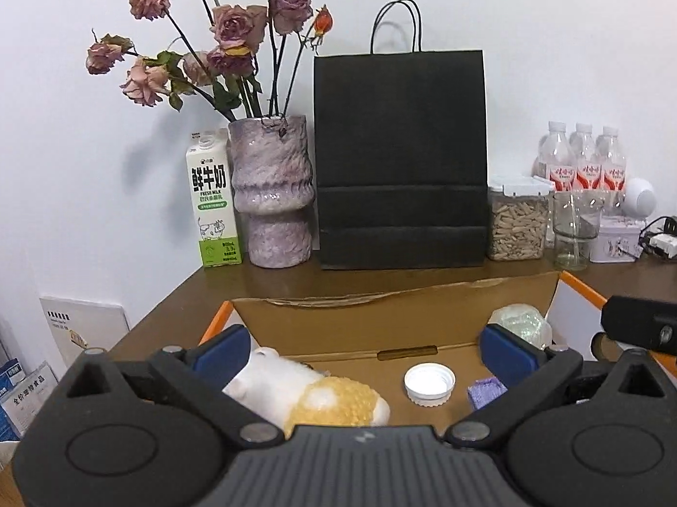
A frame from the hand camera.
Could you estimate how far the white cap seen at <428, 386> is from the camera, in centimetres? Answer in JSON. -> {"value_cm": 27.0}
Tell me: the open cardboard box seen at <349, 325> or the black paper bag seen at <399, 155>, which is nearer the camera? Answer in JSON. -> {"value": "open cardboard box"}
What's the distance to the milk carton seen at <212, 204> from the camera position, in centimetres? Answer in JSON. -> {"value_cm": 56.9}
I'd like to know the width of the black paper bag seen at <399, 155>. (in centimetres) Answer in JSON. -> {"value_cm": 25.3}
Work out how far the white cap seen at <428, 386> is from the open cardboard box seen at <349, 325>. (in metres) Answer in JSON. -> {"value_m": 0.096}
